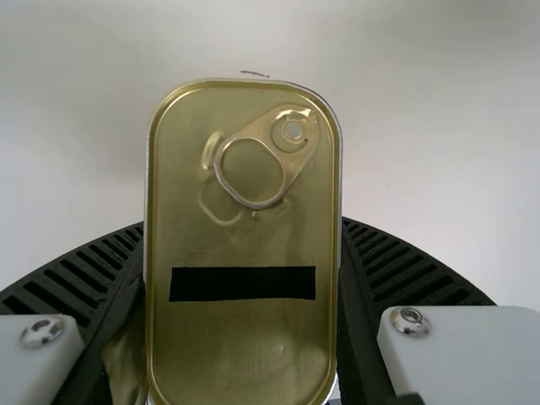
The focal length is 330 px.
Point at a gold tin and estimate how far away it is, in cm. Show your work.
Location: (245, 156)
Opposite edges: (145, 242), (339, 242)
Size in pixels = 339 − 145 = 194 px
Real size ≈ 5.5 cm
Distance = focal length × real size / size in pixels = 330 × 5.5 / 194 = 9.4 cm
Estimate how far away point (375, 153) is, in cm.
28.2
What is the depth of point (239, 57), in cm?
25.7
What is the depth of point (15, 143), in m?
0.23
